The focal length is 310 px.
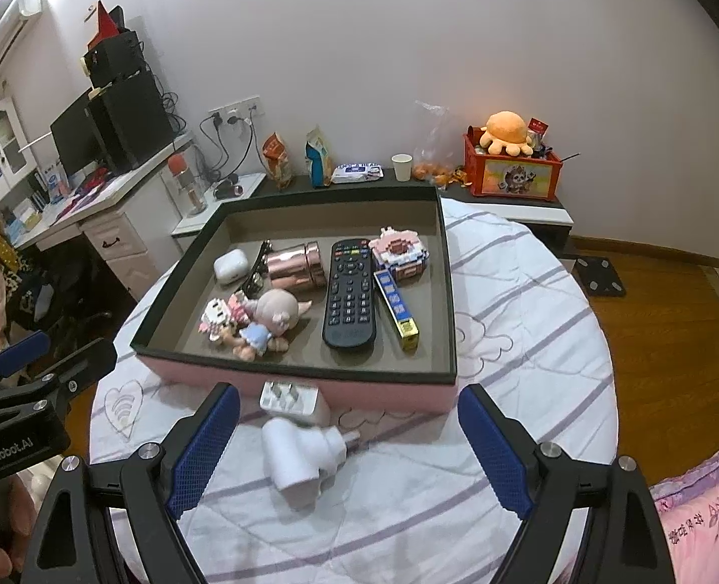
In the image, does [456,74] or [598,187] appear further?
[598,187]

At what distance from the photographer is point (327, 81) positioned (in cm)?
93.9

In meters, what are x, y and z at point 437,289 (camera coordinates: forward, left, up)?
(0.297, -0.077, 0.003)

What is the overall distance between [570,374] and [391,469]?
169mm

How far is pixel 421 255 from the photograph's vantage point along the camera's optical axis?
0.982ft

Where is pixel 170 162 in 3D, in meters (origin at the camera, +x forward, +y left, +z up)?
(0.913, 0.685, 0.485)

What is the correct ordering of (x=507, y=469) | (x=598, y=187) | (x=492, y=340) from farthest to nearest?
1. (x=598, y=187)
2. (x=492, y=340)
3. (x=507, y=469)

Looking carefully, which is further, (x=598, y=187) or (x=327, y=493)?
(x=598, y=187)

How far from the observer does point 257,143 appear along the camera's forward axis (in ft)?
3.750

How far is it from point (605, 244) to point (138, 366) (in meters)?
1.853

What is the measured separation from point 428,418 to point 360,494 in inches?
2.98

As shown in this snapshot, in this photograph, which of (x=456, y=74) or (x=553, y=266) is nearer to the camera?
(x=553, y=266)

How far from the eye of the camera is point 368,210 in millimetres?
361

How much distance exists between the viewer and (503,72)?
0.811 metres

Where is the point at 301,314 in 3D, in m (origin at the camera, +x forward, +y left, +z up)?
(0.275, 0.052, -0.020)

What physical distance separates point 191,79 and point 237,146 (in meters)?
0.393

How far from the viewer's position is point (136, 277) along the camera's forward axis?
102.4 cm

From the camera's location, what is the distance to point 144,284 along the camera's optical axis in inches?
41.68

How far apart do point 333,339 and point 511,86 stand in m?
1.145

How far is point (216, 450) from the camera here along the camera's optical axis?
0.278 ft

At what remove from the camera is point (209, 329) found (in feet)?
0.892

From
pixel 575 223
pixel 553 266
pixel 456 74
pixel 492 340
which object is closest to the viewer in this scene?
pixel 492 340

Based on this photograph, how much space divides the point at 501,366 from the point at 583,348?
0.294ft
